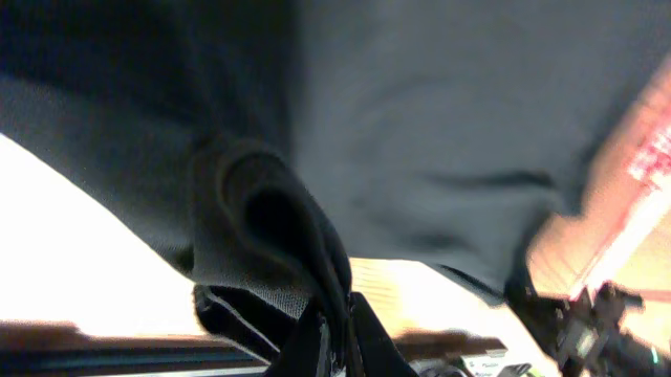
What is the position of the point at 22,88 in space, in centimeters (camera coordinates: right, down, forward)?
(-12.4, -3.9, 13.2)

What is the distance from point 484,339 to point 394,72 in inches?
19.49

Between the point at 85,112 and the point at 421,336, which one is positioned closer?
the point at 85,112

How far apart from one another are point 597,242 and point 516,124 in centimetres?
45.0

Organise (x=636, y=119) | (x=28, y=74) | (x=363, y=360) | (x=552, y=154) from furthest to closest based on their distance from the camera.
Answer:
(x=636, y=119), (x=552, y=154), (x=28, y=74), (x=363, y=360)

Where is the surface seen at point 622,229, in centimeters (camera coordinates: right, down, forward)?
(53.3, 7.6, 63.2)

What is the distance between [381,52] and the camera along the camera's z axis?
0.211 metres

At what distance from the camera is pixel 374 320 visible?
0.250 ft

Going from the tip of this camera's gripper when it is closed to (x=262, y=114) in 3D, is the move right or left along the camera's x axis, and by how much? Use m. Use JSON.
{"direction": "left", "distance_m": 0.042}

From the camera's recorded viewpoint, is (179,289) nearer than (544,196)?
Yes

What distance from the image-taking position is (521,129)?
1.079 feet

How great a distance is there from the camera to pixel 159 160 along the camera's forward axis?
16.6 cm

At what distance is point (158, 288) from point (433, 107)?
0.224m

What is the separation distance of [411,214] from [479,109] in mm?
106

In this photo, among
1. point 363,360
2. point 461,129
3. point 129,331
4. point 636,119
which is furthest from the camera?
point 636,119

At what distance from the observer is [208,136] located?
17.9 cm

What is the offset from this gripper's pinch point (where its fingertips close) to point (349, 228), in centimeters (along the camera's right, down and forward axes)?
(1.0, -0.3, 17.2)

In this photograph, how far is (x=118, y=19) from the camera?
0.138 meters

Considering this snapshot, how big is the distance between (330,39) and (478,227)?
0.269 meters

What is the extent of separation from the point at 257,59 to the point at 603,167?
1.657 ft

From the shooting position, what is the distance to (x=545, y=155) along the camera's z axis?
37.4 cm

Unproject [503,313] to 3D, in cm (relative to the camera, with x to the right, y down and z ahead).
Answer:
(26.2, 19.7, 53.5)

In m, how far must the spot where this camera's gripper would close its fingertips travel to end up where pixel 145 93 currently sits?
0.133

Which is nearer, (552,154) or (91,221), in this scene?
(91,221)

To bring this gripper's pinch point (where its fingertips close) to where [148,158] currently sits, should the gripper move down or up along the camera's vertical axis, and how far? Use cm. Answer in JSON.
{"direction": "up", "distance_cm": 4.8}

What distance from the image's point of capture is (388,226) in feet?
0.960

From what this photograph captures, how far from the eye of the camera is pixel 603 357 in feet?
1.065
